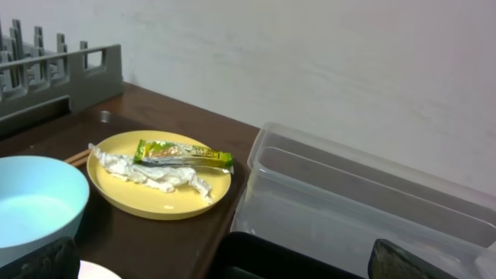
* **the plate seen at [153, 204] lateral side:** left
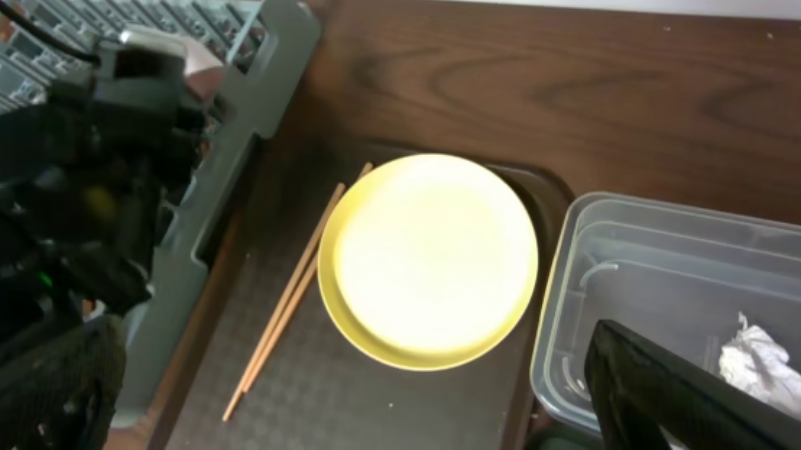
* **the white tissue lateral side:** right
